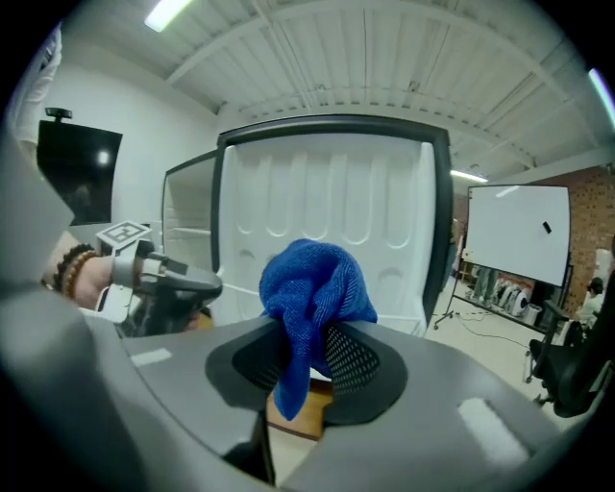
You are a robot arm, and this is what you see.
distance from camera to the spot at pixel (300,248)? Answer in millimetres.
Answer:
Approximately 98 mm
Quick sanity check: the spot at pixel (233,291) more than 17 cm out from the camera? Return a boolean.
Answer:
True
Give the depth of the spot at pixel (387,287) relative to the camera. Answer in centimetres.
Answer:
Approximately 19.0 cm
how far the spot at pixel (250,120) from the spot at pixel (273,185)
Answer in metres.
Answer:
Approximately 3.073 m
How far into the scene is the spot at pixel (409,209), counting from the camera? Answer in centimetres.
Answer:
Approximately 17.1 cm
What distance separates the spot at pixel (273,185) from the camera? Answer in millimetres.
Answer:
Approximately 220 mm
